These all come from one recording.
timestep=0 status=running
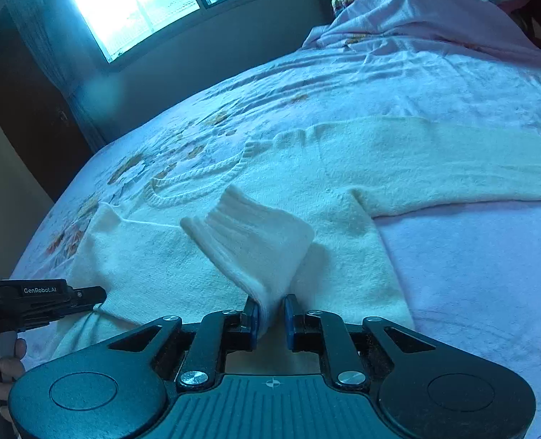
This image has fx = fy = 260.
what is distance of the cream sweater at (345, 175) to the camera 23.7 centimetres
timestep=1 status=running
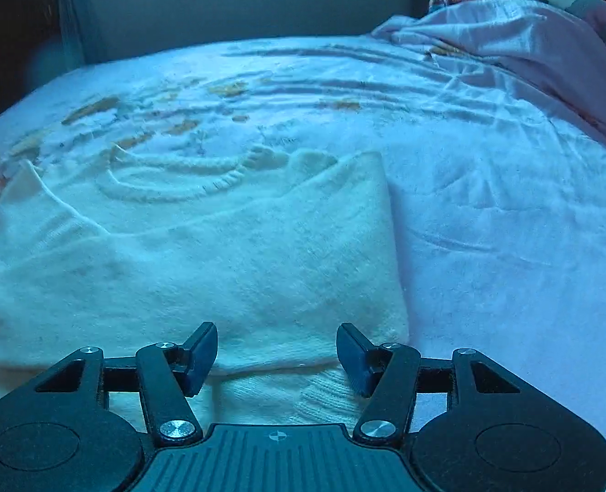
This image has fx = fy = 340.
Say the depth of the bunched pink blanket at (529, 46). 45.1 centimetres
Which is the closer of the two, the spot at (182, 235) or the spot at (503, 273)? The spot at (503, 273)
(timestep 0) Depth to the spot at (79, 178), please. 91.0 centimetres
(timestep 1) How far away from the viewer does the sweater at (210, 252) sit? 21.5 centimetres
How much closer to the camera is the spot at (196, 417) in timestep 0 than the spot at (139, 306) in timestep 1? 13.7 centimetres
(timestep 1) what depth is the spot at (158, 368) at 7.8 centimetres
